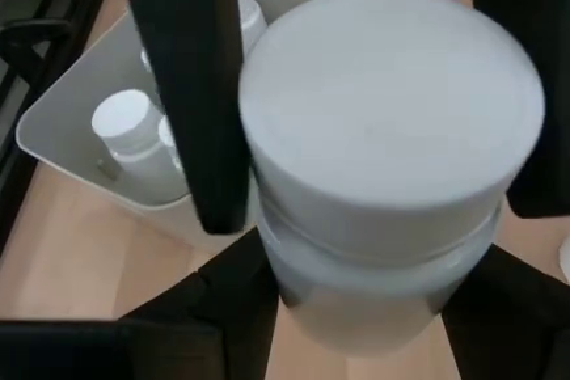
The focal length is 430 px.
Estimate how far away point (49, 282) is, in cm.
27.5
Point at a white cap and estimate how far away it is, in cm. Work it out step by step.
Pixel: (127, 115)
Edges: (103, 141), (152, 104)
Apparent size = √((152 − 103)² + (141 − 104)²) = 61 px
Actual size ≈ 3.4 cm
Distance from the camera = focal length × actual size ÷ apparent size = 430 × 3.4 ÷ 61 = 24.0 cm
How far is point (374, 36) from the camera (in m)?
0.058
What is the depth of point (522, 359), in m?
0.065
